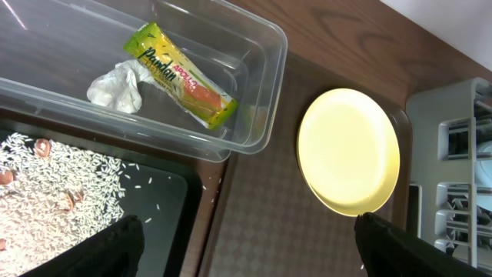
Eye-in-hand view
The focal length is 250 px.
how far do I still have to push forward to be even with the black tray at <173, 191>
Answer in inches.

About 6.3 inches along the axis.

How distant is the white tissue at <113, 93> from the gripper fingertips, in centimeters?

The gap is 21.6 centimeters.

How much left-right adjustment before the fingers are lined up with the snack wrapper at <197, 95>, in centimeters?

6.0 centimeters to the left, approximately.

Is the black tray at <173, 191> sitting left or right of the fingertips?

The black tray at <173, 191>? left.

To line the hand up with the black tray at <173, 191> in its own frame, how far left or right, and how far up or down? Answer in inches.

The gripper should go 3.4 inches to the left and 4.3 inches down.

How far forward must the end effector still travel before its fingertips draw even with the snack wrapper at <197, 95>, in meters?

That'd be 0.218 meters.

